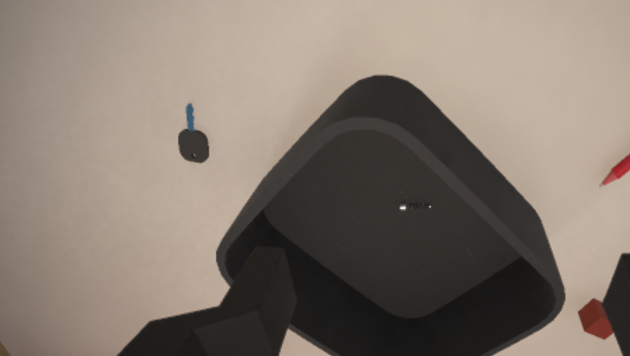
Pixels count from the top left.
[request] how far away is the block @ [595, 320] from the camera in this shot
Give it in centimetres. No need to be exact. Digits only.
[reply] 28
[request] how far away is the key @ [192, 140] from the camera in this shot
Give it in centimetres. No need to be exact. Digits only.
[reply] 31
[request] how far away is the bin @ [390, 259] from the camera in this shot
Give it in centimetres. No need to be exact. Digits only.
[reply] 32
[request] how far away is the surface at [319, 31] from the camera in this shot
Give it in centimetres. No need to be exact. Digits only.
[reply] 25
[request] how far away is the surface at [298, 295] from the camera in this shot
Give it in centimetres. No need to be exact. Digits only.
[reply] 30
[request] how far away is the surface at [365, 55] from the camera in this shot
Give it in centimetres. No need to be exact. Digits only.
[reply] 25
